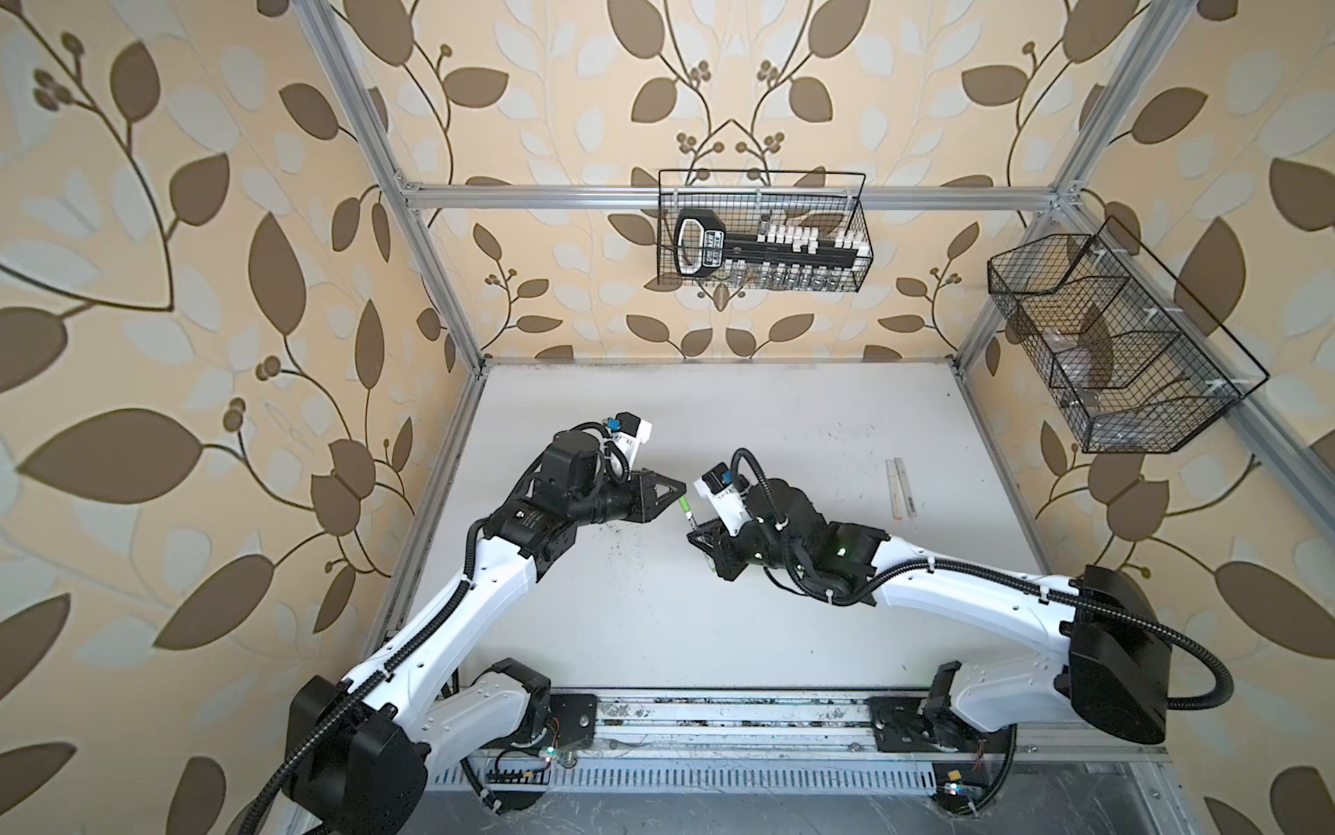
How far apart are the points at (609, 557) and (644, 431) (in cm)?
33.2
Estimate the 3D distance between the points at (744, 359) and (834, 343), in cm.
22.0
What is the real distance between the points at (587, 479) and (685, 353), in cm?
70.6
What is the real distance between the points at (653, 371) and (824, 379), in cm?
40.9
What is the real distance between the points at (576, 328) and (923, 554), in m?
0.92
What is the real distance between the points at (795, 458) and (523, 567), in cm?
69.7
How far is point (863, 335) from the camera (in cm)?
121.3
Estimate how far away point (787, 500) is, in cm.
58.3
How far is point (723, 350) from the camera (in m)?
1.26
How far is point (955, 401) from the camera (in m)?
1.16
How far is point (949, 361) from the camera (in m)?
1.26
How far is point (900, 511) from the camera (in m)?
0.97
